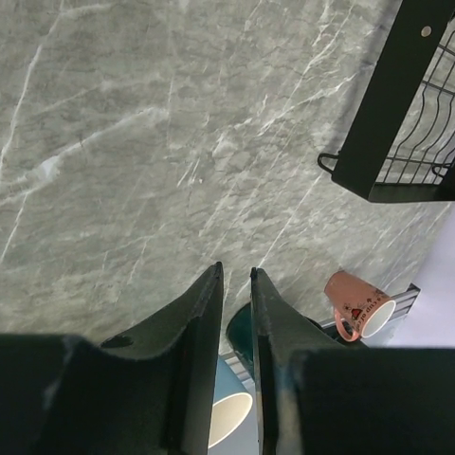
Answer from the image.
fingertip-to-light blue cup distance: 29.5 cm
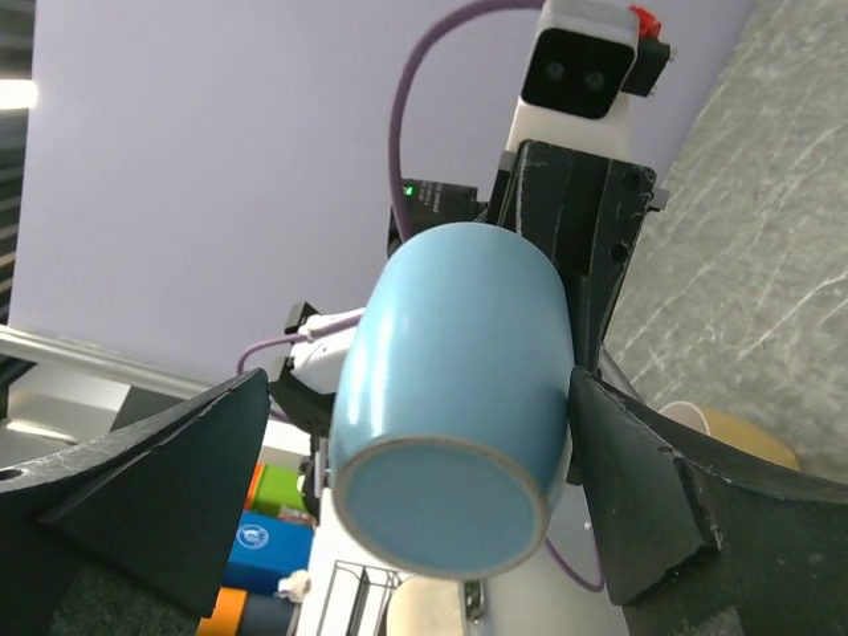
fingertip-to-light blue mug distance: 3.2 cm
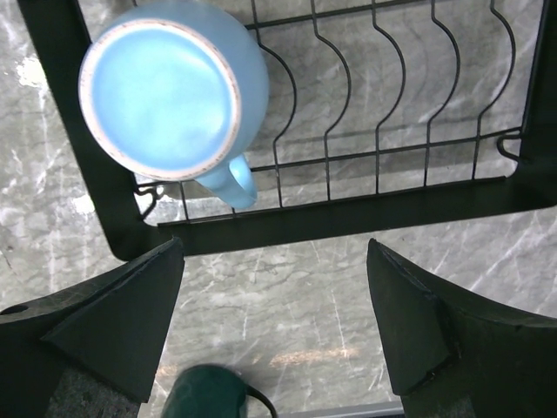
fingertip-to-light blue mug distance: 7.8 cm
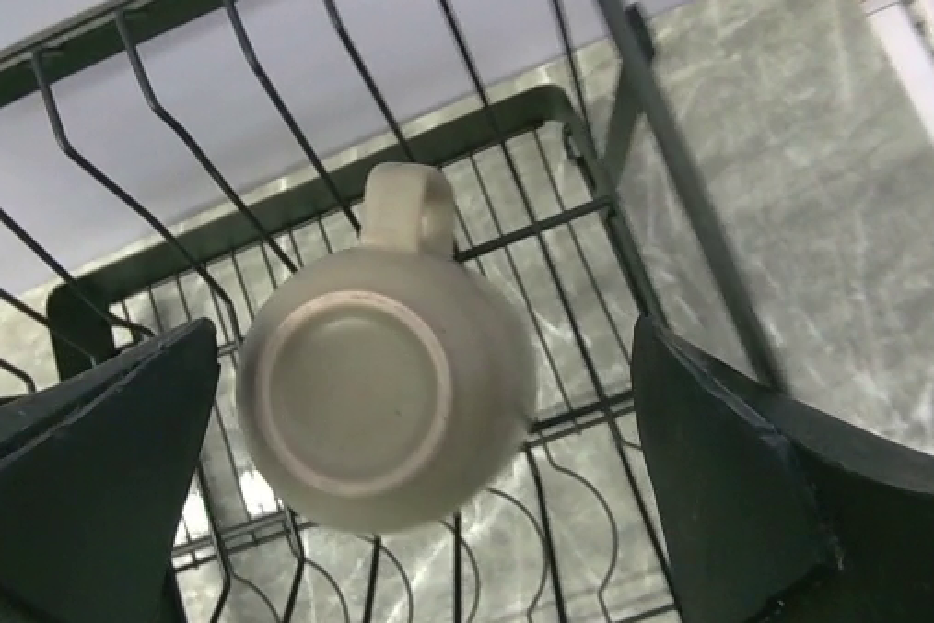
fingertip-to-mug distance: 2.2 cm
